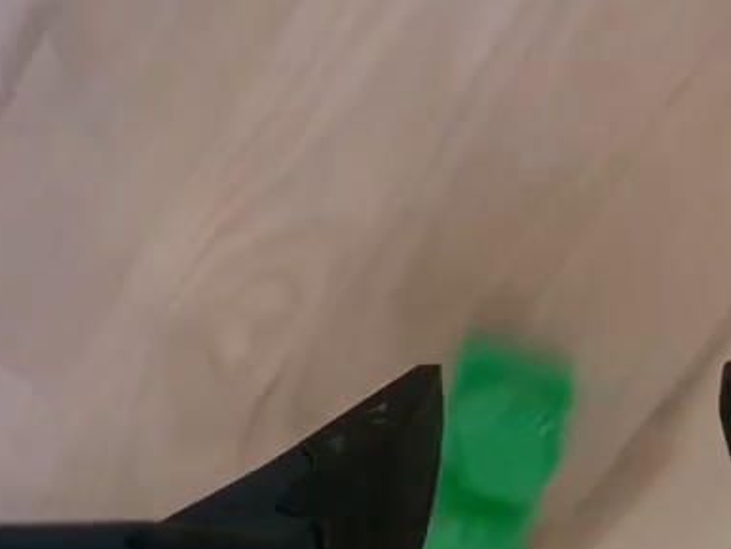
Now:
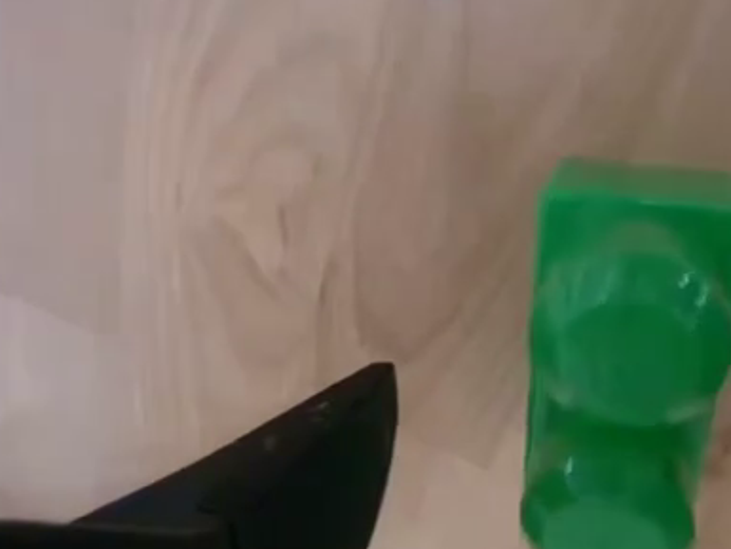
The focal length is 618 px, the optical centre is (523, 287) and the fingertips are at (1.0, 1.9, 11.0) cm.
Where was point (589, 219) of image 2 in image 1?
[487, 375]
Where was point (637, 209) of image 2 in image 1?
[516, 374]
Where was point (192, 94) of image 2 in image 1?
[215, 234]
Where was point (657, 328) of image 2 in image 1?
[518, 441]
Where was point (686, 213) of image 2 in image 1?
[541, 381]
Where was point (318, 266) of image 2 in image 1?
[273, 366]
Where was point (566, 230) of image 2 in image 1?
[473, 379]
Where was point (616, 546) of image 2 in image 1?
out of view
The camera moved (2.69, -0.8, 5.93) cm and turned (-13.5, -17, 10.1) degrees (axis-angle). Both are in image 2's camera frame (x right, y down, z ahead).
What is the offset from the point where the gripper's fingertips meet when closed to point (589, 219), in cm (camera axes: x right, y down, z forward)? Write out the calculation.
Match in image 1: (487, 375)
Lens distortion: small
With the camera's turn undone = (487, 375) rotated by (13.5, 17, -10.1) degrees = (676, 217)
Parallax in x = 676 - 589 = 87 px
Pixels from centre = 676 - 523 = 153 px
Depth = (focal length · move right - pixels from centre · move ahead) / parallax = (618 · 2.69 - 153 · 5.93) / 87 = (1662.42 - 907.29) / 87 = 755.13 / 87 = 8.7 cm
Right of the camera = (x - centre x) · depth / focal length = (589 - 523) · 8.7 / 618 = 0.9 cm
Down from the camera = (y - centre y) · depth / focal length = (219 - 287) · 8.7 / 618 = -1.0 cm
Offset = (right, down, depth) - fingertips = (0.9, -1.0, 8.7) - (1.0, 1.9, 11.0) = (-0.1, -2.9, -2.3) cm
Would the fingertips close on that exact spot? no
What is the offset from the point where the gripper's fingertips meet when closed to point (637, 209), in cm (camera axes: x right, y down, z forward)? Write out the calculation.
Match in image 1: (516, 374)
Lens distortion: small
With the camera's turn undone = (516, 374) rotated by (13.5, 17, -10.1) degrees = (707, 211)
Parallax in x = 707 - 637 = 70 px
Pixels from centre = 707 - 523 = 184 px
Depth = (focal length · move right - pixels from centre · move ahead) / parallax = (618 · 2.69 - 184 · 5.93) / 70 = (1662.42 - 1091.12) / 70 = 571.3 / 70 = 8.2 cm
Right of the camera = (x - centre x) · depth / focal length = (637 - 523) · 8.2 / 618 = 1.5 cm
Down from the camera = (y - centre y) · depth / focal length = (209 - 287) · 8.2 / 618 = -1.0 cm
Offset = (right, down, depth) - fingertips = (1.5, -1.0, 8.2) - (1.0, 1.9, 11.0) = (0.5, -2.9, -2.8) cm
Would the fingertips close on that exact spot? no
